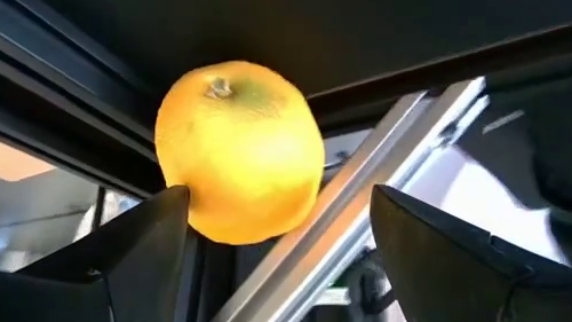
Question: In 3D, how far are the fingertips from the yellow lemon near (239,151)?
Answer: 17 mm

